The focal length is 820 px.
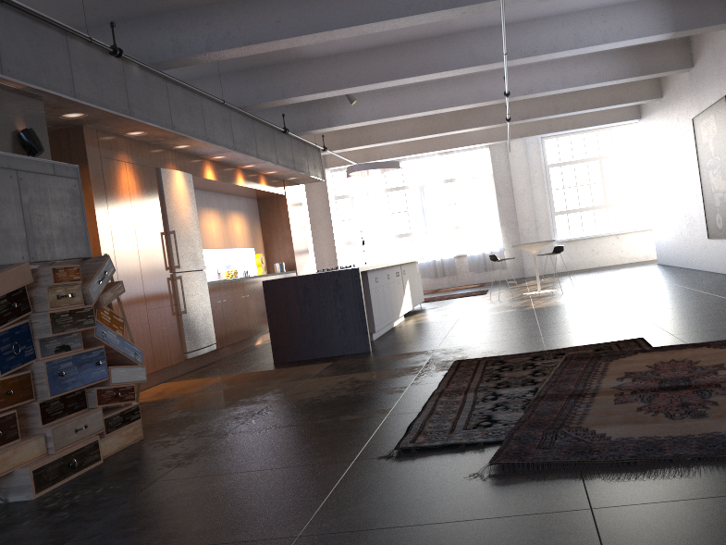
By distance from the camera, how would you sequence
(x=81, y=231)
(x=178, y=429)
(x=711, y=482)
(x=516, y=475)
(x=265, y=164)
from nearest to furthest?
(x=711, y=482) → (x=516, y=475) → (x=178, y=429) → (x=81, y=231) → (x=265, y=164)

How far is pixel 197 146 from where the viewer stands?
10245 mm

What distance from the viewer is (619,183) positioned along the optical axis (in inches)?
870

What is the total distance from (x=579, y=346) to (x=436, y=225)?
1575 cm

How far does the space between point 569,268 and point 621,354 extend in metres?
16.5

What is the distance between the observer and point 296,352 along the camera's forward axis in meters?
9.41

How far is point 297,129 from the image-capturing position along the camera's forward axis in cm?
1469

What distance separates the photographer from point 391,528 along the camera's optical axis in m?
3.06

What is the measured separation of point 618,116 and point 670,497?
57.6 ft

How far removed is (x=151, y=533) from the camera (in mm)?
3483

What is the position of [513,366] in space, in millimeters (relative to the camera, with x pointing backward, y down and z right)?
(-6426, 746, 1194)

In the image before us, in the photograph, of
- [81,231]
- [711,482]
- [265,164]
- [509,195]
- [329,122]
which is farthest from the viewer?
[509,195]

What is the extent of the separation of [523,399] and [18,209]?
385 centimetres

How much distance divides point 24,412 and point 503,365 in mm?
3559

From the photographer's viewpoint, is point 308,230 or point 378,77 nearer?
point 378,77

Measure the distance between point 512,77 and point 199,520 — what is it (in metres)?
11.8

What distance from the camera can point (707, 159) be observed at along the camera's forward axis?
13.3 m

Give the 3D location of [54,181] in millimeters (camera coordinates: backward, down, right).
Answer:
(-6591, -715, -2432)

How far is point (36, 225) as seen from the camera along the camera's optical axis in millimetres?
6270

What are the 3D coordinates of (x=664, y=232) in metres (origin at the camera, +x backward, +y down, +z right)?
(-18.05, -0.89, 6.76)

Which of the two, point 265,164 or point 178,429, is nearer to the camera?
point 178,429

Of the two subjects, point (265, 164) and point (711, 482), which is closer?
point (711, 482)

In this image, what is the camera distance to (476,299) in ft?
52.0
